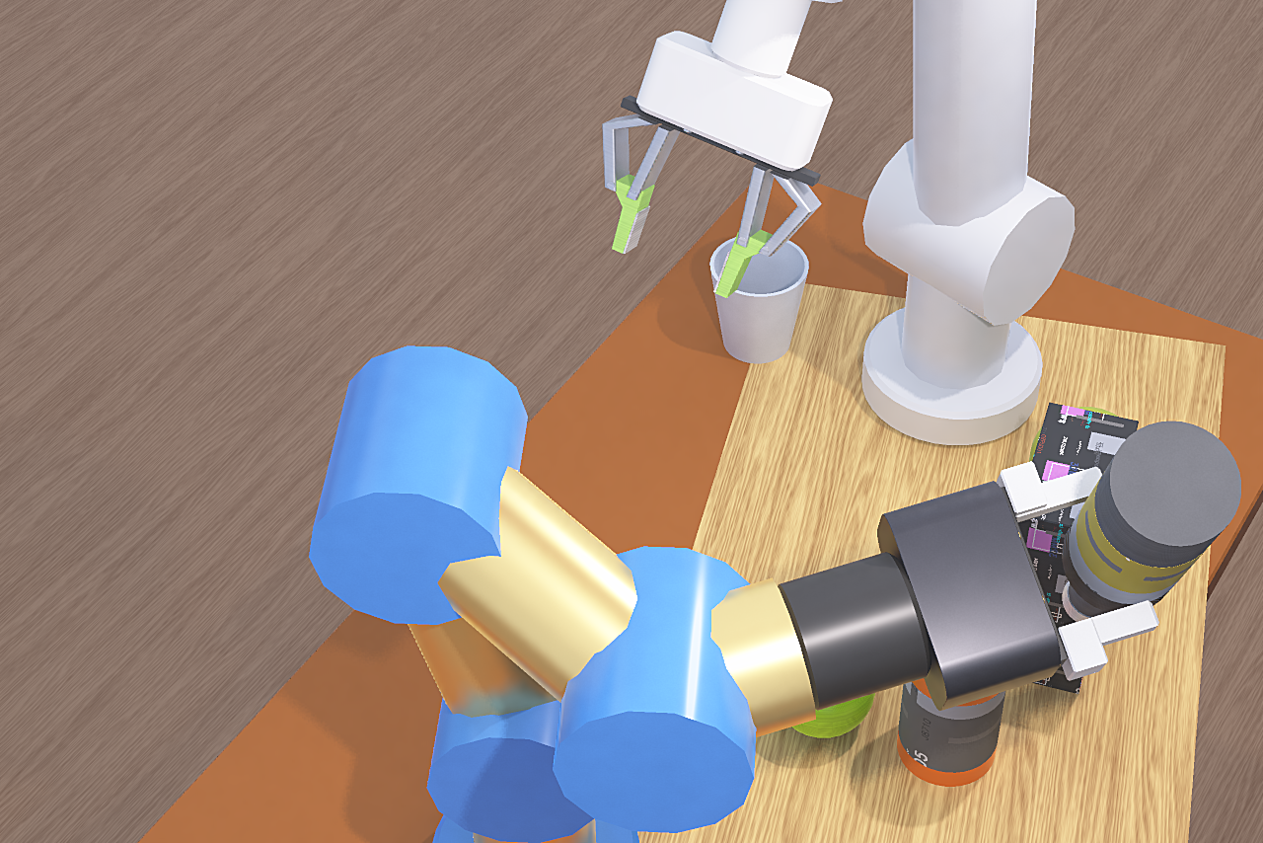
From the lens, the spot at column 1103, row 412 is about 1.5 metres away.
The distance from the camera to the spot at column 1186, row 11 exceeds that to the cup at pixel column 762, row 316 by 2.0 metres.
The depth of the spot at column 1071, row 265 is 3.2 metres.
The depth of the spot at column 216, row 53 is 3.6 metres.
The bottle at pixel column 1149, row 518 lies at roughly 1.0 metres from the camera.
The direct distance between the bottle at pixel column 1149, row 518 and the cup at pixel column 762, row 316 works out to 0.7 metres.
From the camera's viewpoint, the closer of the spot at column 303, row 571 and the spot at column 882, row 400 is the spot at column 882, row 400.
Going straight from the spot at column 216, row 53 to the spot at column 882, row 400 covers 2.3 metres.
